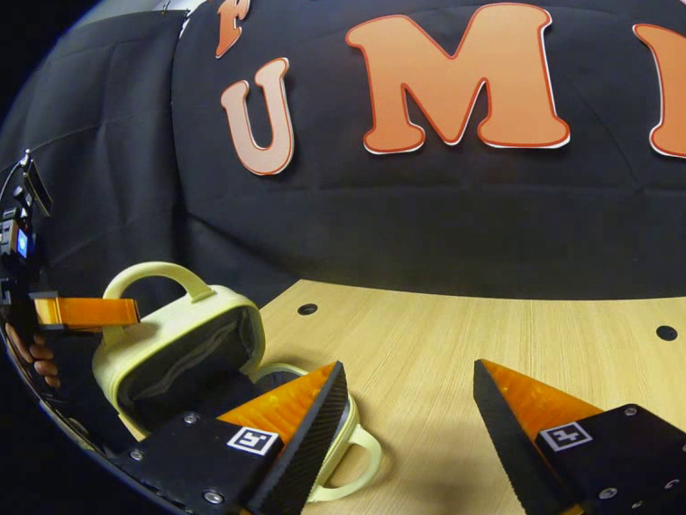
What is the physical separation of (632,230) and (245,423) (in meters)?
0.610

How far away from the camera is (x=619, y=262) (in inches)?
14.52

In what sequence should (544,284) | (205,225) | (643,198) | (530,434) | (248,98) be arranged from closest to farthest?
(530,434), (643,198), (544,284), (248,98), (205,225)

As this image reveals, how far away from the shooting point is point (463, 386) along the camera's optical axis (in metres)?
0.401

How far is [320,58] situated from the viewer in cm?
46.4

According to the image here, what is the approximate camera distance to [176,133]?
0.857 metres

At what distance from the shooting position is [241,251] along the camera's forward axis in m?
0.917

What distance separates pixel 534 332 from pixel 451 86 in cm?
53.5

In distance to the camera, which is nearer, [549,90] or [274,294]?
[549,90]

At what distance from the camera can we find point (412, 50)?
0.368 m

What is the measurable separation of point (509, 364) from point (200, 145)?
103.7 centimetres

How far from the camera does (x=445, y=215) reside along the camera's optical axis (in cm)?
52.0

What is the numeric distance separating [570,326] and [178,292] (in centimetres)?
116.6

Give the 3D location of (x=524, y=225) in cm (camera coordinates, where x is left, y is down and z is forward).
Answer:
(-32.4, -6.5, 44.6)

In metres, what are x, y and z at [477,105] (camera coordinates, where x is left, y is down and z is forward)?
(-0.204, -0.281, 0.370)

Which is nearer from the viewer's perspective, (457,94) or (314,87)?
(457,94)

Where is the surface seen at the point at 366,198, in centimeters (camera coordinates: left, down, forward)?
(-4.6, -13.7, 58.7)

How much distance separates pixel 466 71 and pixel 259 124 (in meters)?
0.494

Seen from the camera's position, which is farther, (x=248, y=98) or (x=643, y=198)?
(x=248, y=98)

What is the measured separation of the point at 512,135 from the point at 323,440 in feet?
1.618

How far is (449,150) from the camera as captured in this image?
0.442 meters

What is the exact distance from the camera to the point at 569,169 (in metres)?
0.343

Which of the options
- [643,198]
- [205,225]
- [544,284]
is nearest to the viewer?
[643,198]
